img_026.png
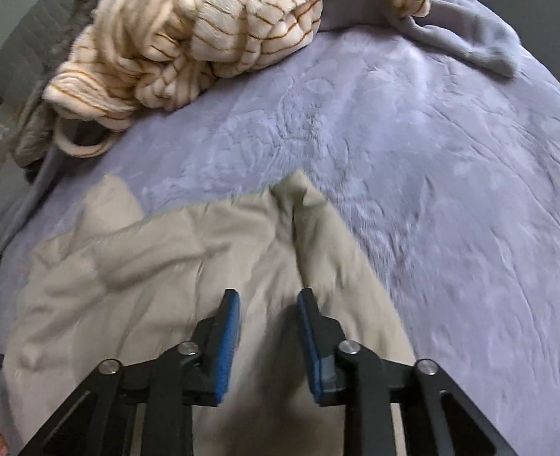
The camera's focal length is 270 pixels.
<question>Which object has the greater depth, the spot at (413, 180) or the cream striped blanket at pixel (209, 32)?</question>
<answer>cream striped blanket at pixel (209, 32)</answer>
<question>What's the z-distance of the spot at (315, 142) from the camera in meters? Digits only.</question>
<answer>0.203</answer>
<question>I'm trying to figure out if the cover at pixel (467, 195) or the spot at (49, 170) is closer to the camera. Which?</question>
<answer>cover at pixel (467, 195)</answer>
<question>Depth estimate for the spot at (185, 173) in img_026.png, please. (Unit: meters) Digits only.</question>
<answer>0.245</answer>
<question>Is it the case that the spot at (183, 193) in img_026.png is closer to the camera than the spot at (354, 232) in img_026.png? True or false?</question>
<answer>False.</answer>
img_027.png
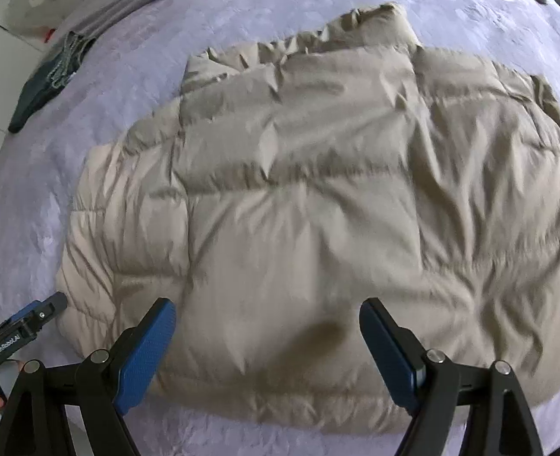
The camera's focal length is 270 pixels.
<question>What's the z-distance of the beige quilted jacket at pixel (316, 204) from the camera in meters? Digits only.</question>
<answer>0.135</answer>
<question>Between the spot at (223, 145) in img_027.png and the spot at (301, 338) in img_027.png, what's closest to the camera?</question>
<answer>spot at (301, 338) in img_027.png</answer>
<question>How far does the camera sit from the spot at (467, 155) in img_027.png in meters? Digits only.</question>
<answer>0.119</answer>
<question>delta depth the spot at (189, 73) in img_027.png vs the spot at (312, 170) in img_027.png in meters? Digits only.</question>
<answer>0.091</answer>
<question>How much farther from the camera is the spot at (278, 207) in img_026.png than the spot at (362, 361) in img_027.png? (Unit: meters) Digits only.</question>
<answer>0.055</answer>
